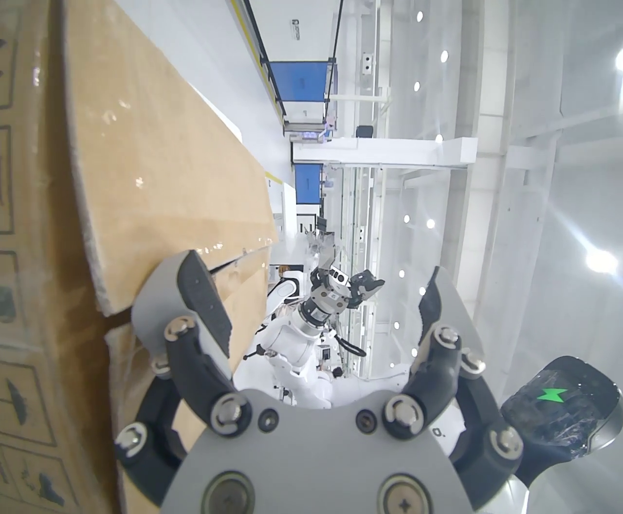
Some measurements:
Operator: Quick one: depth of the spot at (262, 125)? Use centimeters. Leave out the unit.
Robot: 370.5
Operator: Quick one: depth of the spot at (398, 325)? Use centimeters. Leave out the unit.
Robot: 930.4
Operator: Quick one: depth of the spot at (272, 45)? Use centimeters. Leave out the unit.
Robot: 300.3
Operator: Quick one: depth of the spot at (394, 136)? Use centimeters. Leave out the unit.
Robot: 769.9
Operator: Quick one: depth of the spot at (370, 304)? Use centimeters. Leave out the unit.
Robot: 919.4
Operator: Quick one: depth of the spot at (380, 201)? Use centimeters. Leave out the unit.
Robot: 871.3
